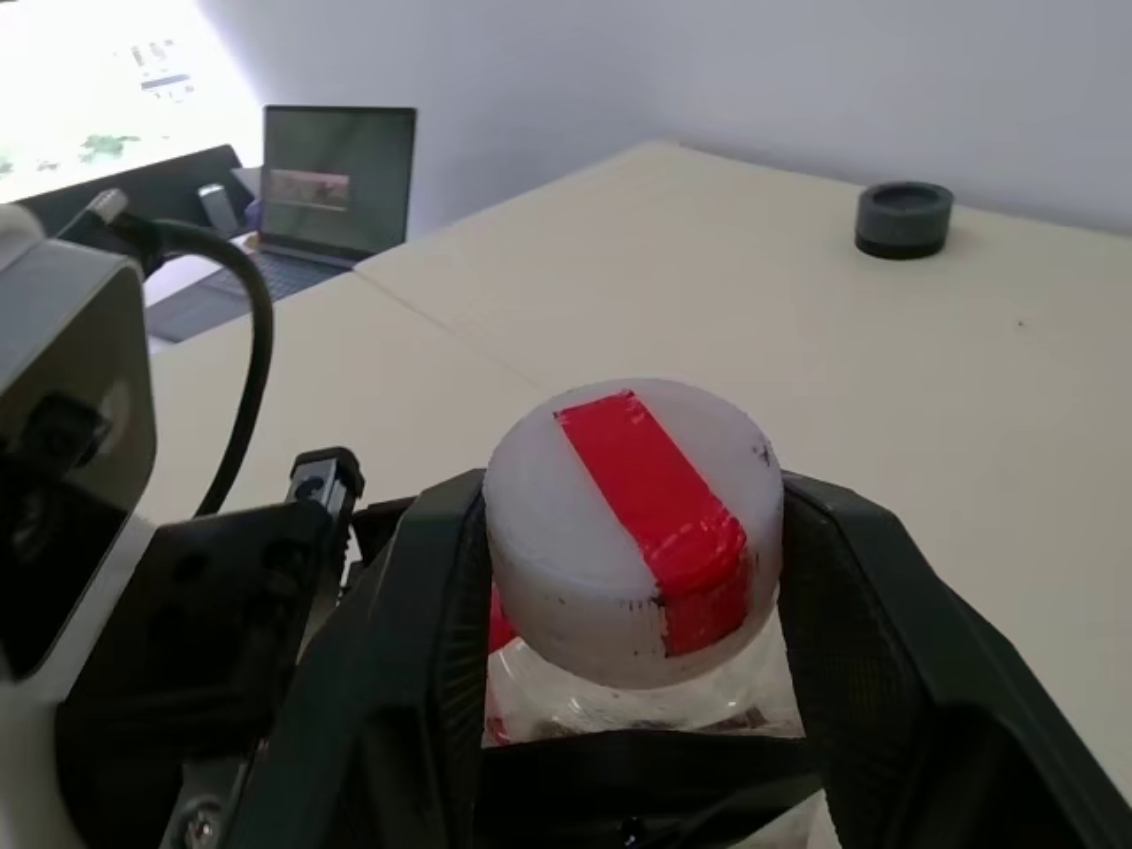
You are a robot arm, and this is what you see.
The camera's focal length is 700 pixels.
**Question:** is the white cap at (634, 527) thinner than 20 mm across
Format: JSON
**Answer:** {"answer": false}

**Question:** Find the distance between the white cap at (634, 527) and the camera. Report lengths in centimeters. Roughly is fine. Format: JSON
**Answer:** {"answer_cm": 8}

